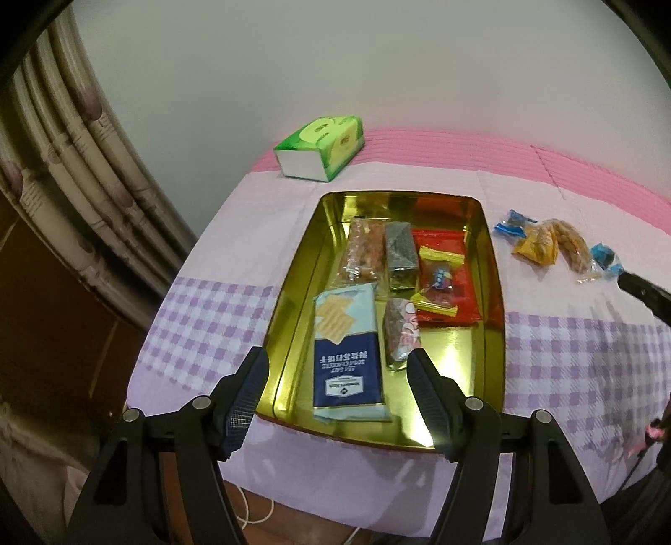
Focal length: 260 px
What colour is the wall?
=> The wall is pale grey.
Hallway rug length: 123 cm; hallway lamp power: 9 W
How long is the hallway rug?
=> The hallway rug is 123 cm long.
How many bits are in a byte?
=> Eight
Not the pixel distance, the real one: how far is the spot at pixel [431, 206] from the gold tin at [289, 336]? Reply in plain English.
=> About 19.7 centimeters apart.
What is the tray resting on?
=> A table with a checked cloth
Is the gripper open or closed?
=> It's open
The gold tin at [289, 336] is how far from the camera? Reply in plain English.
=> Maybe 22.2 centimeters.
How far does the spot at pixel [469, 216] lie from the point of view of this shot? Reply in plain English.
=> It's roughly 24.8 centimeters from the lens.
